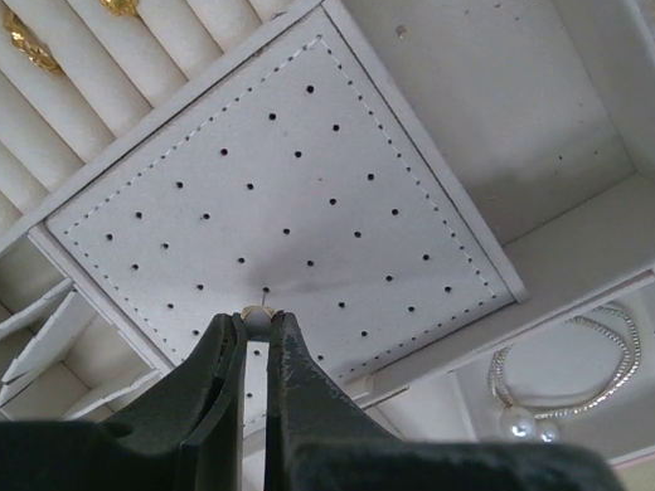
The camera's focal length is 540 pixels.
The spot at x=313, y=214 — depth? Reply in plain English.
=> The depth is 151 millimetres.
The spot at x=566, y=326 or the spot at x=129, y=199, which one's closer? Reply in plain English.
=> The spot at x=129, y=199 is in front.
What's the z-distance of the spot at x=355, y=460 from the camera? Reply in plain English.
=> Maybe 32 millimetres.
